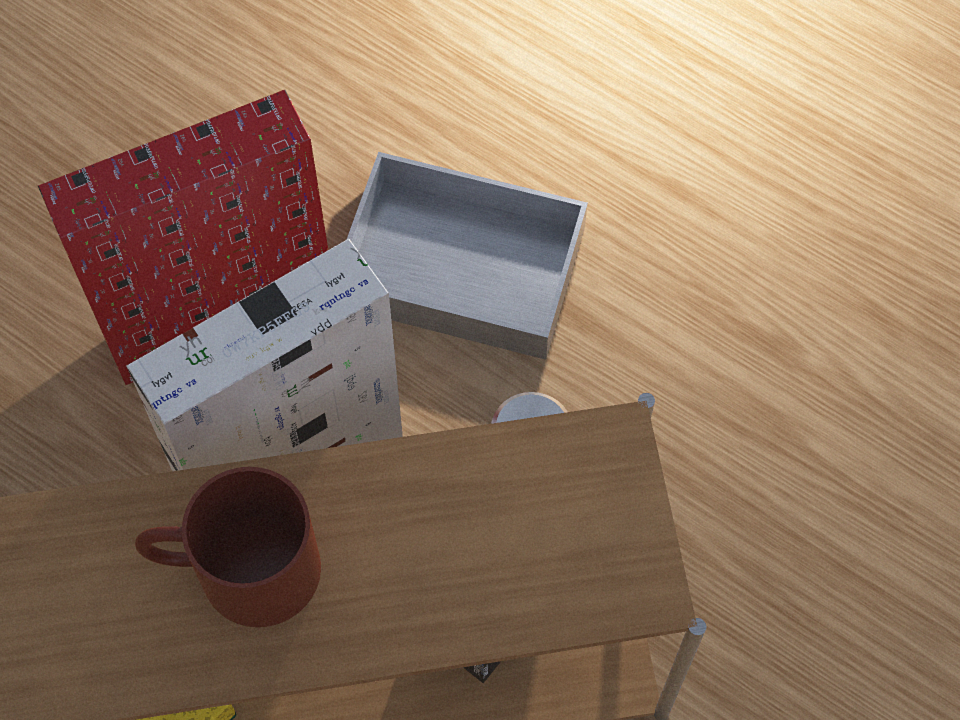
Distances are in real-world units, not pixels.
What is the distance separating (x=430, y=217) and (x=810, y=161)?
0.364 meters

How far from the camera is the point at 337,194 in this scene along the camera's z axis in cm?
159.4

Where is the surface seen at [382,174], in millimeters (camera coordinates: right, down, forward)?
(-91, -172, 1582)

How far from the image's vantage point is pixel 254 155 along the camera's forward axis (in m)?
1.300

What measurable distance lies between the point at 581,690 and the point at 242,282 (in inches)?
17.46

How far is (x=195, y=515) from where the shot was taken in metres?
1.118

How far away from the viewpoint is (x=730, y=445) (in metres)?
1.486

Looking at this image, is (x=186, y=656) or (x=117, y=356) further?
(x=117, y=356)

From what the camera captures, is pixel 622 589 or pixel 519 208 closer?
pixel 622 589

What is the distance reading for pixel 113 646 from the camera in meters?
1.153

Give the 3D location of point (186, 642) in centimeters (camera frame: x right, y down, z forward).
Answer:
(-19.9, 19.2, 115.5)

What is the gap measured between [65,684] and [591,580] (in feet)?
1.189

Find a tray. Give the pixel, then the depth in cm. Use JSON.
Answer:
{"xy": [468, 252], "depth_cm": 156.4}

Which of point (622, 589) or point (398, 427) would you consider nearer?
point (622, 589)

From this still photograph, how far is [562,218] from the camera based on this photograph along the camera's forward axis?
1567mm

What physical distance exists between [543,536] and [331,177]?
1.772 ft

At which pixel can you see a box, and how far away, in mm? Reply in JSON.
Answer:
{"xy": [190, 223], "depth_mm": 1332}

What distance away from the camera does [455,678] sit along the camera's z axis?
138.9cm

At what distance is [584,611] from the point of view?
116.5 cm
